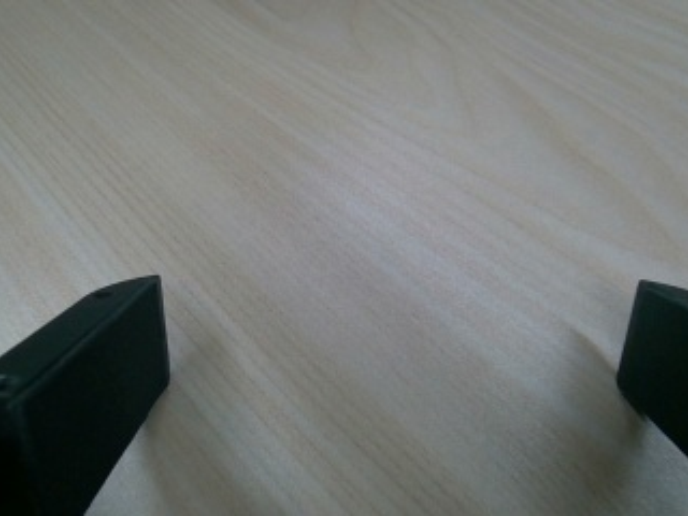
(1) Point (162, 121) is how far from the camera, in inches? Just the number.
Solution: 5.1
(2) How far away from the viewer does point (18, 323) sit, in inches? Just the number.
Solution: 4.0
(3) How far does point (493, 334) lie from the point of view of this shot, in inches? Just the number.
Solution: 4.0
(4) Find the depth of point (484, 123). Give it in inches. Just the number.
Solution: 5.0
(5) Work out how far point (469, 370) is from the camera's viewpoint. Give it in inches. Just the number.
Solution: 3.8
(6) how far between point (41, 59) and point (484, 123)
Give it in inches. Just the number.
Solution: 5.2
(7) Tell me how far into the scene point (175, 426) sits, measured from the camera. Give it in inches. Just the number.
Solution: 3.6
